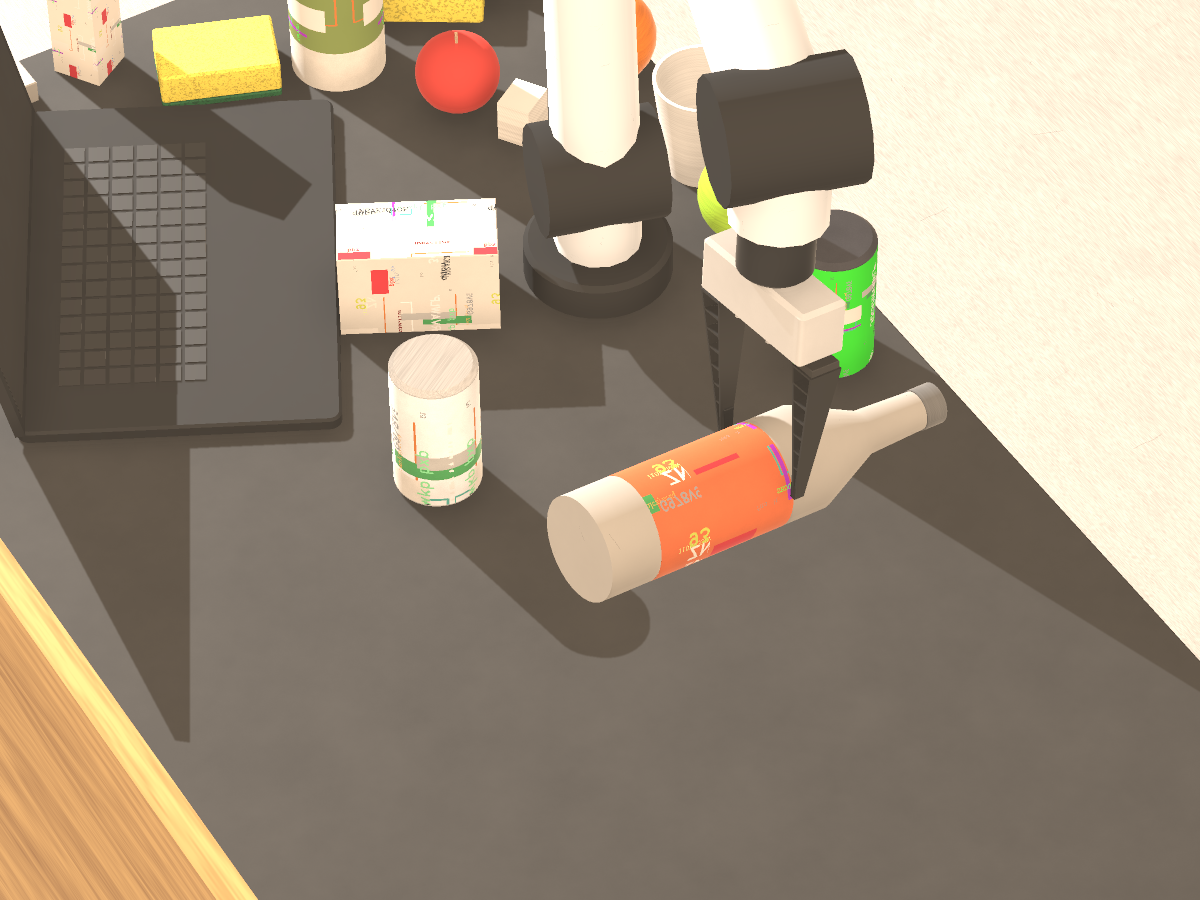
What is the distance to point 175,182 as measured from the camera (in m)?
4.069

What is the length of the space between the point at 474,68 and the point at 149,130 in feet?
0.861

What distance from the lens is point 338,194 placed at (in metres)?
4.077

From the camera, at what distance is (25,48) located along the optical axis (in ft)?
17.484

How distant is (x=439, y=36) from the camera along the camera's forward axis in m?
4.117

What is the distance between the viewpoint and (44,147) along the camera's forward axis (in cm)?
410.0

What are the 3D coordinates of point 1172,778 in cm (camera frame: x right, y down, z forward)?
(40.3, 23.1, 365.5)

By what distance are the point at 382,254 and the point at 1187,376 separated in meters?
1.298

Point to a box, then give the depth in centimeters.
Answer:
[418,266], 392.0 centimeters

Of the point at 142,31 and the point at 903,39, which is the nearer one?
the point at 142,31

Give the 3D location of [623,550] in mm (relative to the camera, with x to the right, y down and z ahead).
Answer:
(16, 66, 3437)

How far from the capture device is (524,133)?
3.943 m

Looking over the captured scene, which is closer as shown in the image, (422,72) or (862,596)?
(862,596)

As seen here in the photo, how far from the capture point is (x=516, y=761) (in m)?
3.671

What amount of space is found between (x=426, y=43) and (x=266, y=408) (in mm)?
384

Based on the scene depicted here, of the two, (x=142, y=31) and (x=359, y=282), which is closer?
(x=359, y=282)

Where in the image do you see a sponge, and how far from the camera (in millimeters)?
(217, 61), 4136 millimeters

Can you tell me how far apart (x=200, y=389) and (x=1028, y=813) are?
0.727m

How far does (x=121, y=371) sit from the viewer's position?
3925mm
